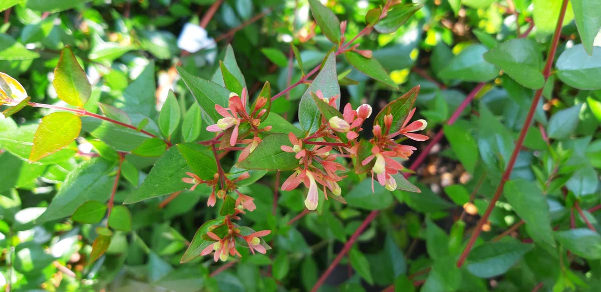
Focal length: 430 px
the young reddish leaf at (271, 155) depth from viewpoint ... 6.7 inches
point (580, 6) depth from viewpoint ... 8.0 inches
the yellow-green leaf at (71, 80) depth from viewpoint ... 8.1 inches
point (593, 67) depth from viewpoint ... 10.2 inches
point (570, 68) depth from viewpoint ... 10.5 inches
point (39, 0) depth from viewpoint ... 10.9 inches
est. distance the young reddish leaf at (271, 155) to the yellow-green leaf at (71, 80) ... 4.3 inches
